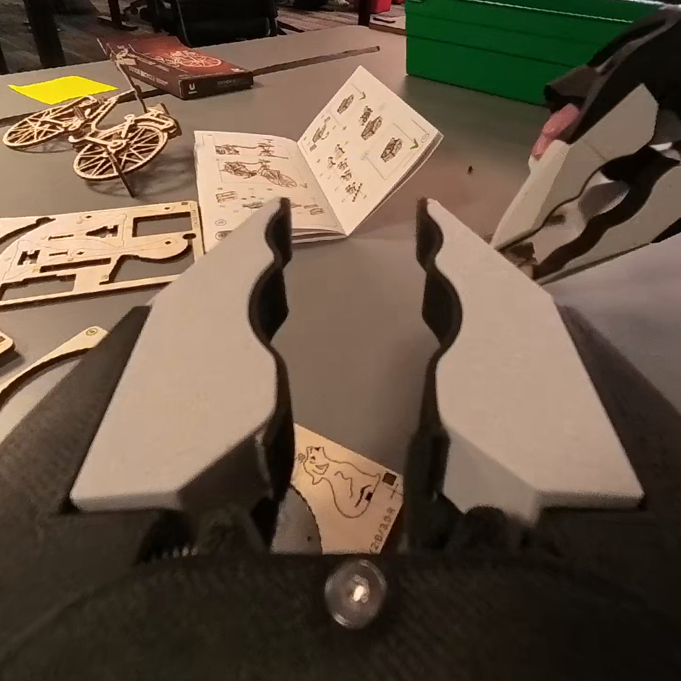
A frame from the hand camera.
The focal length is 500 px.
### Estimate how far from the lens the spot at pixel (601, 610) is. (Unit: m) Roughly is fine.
0.05 m

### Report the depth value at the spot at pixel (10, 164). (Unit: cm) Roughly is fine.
38 cm

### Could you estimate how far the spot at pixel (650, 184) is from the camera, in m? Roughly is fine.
0.23 m

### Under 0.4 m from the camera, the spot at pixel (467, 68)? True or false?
false

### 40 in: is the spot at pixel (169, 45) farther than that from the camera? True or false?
false

